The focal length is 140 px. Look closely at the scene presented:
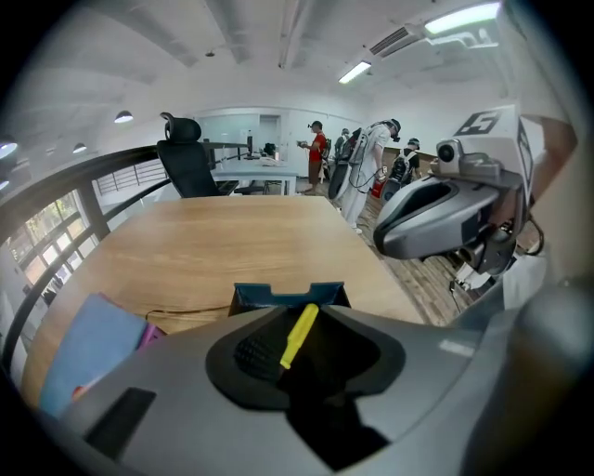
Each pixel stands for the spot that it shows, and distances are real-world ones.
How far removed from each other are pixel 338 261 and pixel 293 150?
470.3 cm

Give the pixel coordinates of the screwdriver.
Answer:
[300,334]

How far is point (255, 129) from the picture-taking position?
11.836 ft

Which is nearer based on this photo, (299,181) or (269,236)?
(269,236)

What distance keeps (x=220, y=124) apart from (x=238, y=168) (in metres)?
3.98

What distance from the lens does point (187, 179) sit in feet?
1.87

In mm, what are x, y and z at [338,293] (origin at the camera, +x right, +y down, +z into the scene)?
(51, 71, 169)

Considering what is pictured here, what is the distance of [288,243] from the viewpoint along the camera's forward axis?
0.998 ft

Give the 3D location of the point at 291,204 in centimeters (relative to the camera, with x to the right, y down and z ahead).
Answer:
(-2.4, -12.1, 49.6)

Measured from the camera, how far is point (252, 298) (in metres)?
0.16

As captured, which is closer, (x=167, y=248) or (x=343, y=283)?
(x=343, y=283)

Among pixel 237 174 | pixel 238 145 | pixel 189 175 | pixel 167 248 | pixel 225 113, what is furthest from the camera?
pixel 225 113

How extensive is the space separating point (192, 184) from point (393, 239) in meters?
0.86

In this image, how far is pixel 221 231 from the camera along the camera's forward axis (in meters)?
0.32

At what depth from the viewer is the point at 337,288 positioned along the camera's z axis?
0.547 ft

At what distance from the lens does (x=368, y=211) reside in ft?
8.81

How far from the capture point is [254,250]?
27.4 centimetres

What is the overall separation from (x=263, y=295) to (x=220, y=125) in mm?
5295
